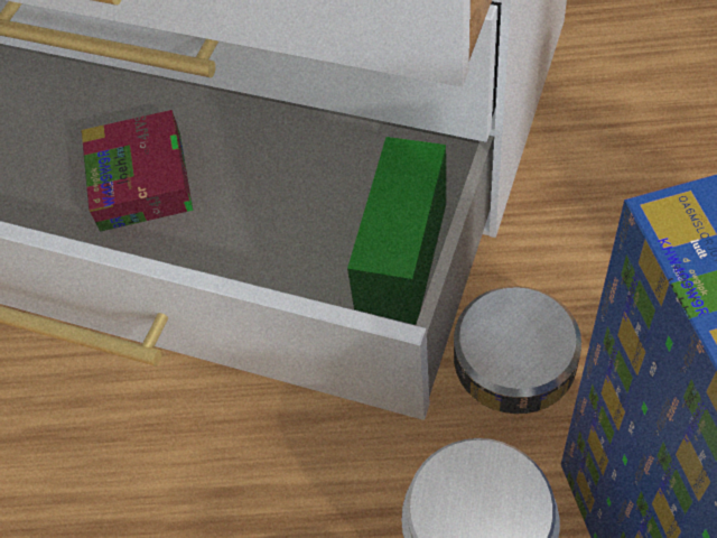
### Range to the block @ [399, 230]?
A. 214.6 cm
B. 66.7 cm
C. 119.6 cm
B

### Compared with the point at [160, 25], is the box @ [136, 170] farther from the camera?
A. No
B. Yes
B

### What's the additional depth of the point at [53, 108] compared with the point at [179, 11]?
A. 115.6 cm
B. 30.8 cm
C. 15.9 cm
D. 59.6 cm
B

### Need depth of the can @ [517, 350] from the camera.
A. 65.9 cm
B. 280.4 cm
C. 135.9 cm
A

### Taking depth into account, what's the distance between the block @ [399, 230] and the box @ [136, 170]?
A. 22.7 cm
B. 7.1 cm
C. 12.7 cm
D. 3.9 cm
A

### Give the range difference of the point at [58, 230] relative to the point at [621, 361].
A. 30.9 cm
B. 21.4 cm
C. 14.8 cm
A

